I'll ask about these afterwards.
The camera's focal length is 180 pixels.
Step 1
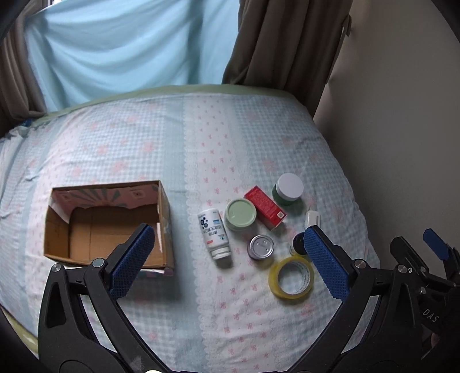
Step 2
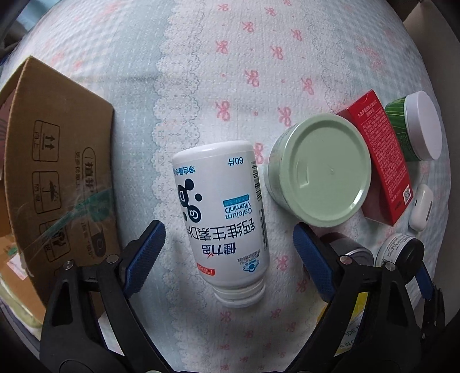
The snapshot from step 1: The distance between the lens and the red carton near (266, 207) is 15.3in.
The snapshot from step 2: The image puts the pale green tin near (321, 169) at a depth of 3.6in.
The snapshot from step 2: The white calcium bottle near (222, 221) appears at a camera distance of 3.3in.
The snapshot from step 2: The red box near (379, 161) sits 3.5in from the camera.
